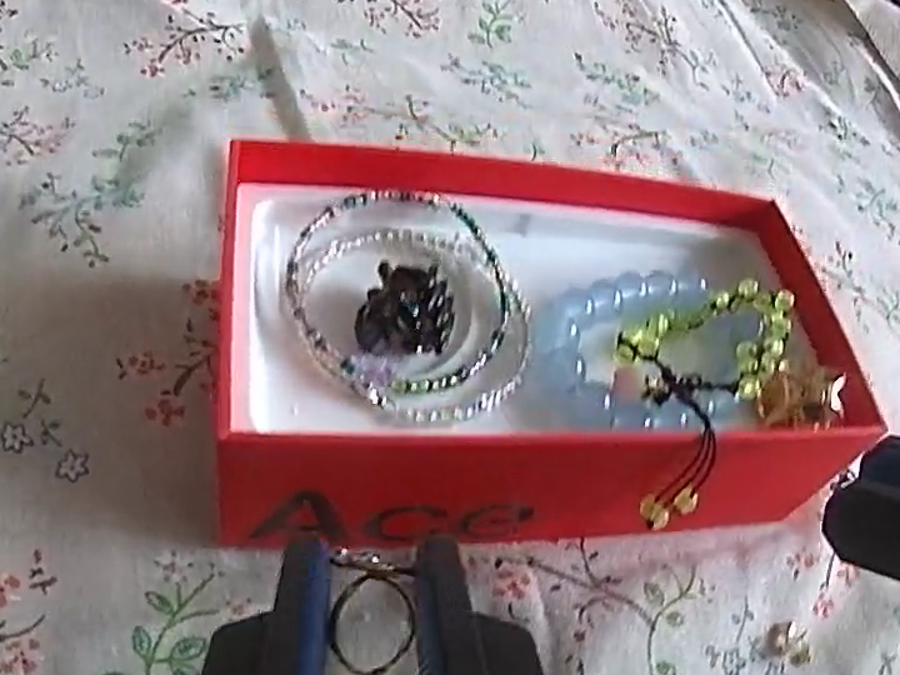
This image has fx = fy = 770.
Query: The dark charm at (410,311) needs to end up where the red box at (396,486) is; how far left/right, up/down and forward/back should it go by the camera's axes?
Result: Left by 0.004 m, then down by 0.039 m, then back by 0.015 m
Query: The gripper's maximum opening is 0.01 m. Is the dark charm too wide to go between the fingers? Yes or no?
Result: Yes
